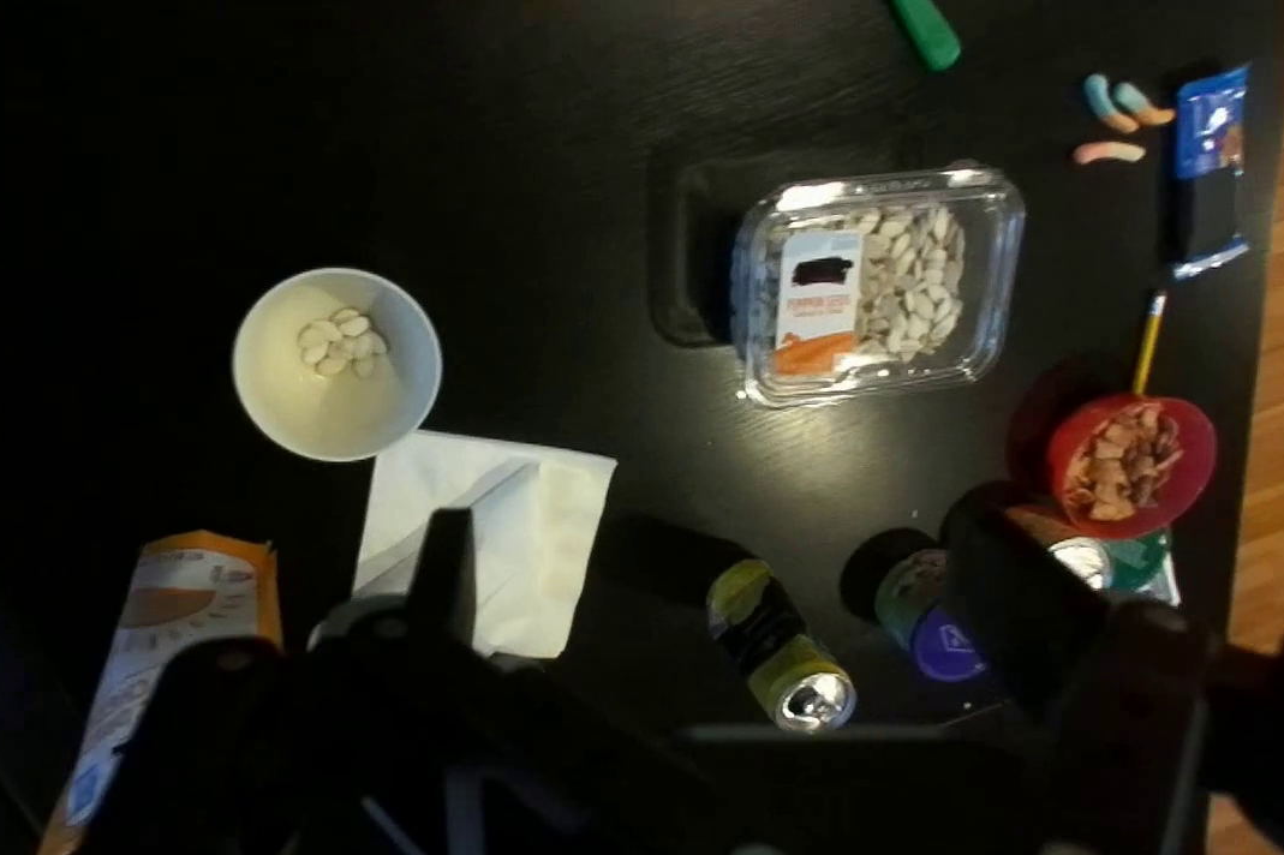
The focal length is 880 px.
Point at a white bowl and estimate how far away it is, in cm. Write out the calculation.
Position in the image: (341, 414)
Edge pixels: (249, 417), (422, 310)
Apparent span = sqrt((422 - 249)^2 + (417 - 310)^2) = 203 px
Actual span: about 11.7 cm
Distance = focal length * actual span / apparent span = 880 * 11.7 / 203 = 50.7 cm
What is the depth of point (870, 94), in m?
0.568
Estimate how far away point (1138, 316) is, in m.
0.672
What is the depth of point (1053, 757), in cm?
8.5
